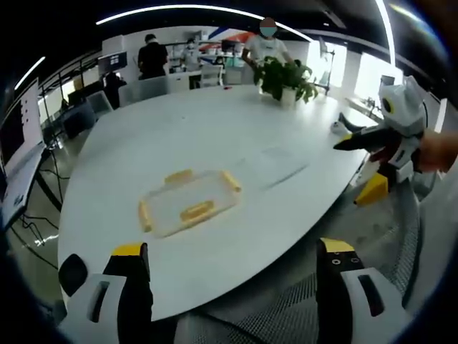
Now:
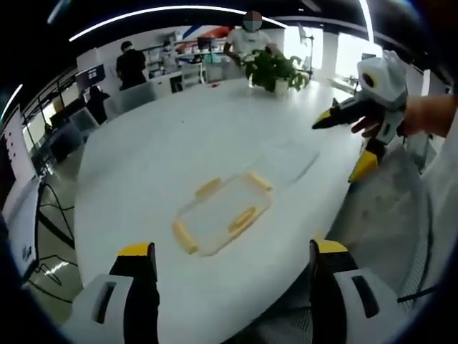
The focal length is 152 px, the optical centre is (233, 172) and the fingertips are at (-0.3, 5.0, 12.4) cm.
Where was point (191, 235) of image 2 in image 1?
[150, 216]
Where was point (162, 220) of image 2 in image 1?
[132, 199]
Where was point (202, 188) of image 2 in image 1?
[171, 176]
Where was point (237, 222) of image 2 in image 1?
[189, 211]
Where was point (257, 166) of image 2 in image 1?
[237, 167]
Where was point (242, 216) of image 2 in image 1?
[196, 206]
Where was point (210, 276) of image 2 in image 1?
[155, 256]
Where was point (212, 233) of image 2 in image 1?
[169, 218]
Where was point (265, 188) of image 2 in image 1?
[233, 188]
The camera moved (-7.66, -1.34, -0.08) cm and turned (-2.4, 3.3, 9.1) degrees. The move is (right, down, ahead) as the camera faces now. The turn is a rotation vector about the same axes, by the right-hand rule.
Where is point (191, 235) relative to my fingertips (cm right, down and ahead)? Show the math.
Match in image 1: (150, 216)
Lens distortion: too large to triangulate
Estimated depth ≈ 24.2 cm
Right of the camera ≈ -7.3 cm
Down from the camera ≈ 11.0 cm
Offset = (right, down, depth) - fingertips = (-7.3, 11.0, 24.2) - (-0.3, 5.0, 12.4) = (-7.0, 6.0, 11.8) cm
Between the fingers? no
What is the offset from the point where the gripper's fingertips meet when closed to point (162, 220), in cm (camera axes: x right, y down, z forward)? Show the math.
Match in image 1: (132, 199)
Lens distortion: too large to triangulate
Estimated depth ≈ 26.1 cm
Right of the camera ≈ -13.8 cm
Down from the camera ≈ 9.3 cm
Offset = (right, down, depth) - fingertips = (-13.8, 9.3, 26.1) - (-0.3, 5.0, 12.4) = (-13.5, 4.3, 13.7) cm
Between the fingers? no
